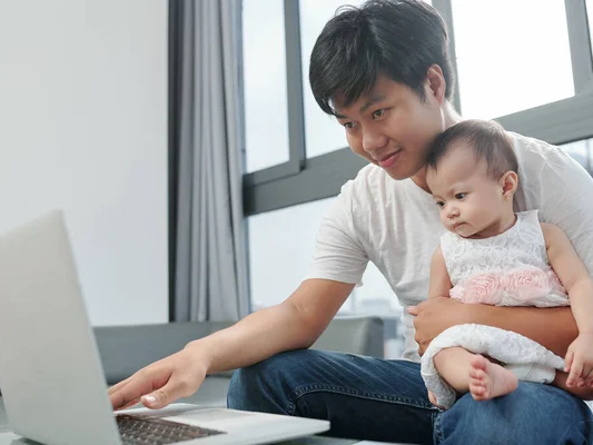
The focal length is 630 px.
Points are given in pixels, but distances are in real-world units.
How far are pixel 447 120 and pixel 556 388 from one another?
0.57 metres

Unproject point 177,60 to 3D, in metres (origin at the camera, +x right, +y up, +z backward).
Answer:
(-0.64, 0.87, -3.35)

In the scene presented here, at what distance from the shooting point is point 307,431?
0.75 meters

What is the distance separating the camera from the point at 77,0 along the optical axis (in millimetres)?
2854

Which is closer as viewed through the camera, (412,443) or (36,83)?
(412,443)

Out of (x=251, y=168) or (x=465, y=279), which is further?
(x=251, y=168)

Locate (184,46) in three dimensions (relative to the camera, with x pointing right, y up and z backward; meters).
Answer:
(-0.59, 0.92, -3.27)

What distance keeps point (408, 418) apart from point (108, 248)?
2048 millimetres

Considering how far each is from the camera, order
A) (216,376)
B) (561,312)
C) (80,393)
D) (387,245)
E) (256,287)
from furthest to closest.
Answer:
(256,287) > (216,376) > (387,245) > (561,312) > (80,393)

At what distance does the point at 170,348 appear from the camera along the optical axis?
2502 millimetres

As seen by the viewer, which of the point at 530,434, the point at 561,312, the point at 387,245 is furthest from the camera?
the point at 387,245

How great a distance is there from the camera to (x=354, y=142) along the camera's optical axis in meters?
1.25

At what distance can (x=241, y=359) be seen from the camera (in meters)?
1.15

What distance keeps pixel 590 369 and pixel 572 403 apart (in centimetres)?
6

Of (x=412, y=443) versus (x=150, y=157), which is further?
(x=150, y=157)

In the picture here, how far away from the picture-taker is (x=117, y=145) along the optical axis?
2922 millimetres

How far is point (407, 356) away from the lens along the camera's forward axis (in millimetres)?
1310

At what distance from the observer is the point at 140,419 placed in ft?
2.86

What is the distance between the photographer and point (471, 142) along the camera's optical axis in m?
1.10

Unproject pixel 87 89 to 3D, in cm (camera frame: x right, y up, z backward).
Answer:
(-95, 61, -286)

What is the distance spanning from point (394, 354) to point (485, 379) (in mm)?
1780

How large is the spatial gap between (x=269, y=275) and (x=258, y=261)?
0.11 metres

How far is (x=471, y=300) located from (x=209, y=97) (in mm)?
2291
